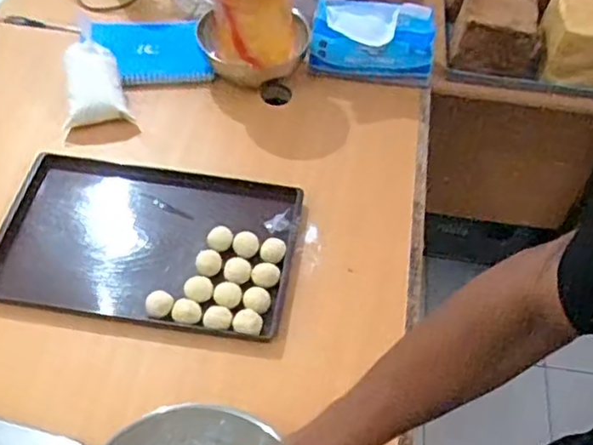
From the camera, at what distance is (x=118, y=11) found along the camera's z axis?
1.135 meters

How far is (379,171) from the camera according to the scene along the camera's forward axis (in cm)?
94.7

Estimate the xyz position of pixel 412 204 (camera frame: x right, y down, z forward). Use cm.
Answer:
(15.7, -2.1, 88.3)

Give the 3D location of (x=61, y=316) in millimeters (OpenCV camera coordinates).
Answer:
(-279, 112, 744)

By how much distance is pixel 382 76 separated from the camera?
102.8 centimetres

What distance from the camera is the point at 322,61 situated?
1.007 metres

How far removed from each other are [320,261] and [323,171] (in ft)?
0.569

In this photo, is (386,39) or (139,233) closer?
(139,233)

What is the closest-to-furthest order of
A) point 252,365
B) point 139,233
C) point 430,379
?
point 430,379 < point 252,365 < point 139,233

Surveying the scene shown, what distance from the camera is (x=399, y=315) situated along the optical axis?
2.552ft

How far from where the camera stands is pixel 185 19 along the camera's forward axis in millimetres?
1086

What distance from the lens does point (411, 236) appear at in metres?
0.852

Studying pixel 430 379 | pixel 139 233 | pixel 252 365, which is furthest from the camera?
pixel 139 233

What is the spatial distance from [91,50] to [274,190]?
1.096 ft

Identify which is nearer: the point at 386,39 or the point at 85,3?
the point at 386,39

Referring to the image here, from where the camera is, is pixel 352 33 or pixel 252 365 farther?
pixel 352 33

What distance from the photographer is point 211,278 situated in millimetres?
784

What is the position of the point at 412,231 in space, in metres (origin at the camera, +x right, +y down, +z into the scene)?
(0.153, 0.014, 0.856)

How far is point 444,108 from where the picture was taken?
3.540 feet

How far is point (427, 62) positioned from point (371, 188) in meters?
0.242

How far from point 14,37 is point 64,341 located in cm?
56.1

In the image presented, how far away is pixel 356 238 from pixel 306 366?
0.199 m

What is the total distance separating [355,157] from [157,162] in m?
0.287
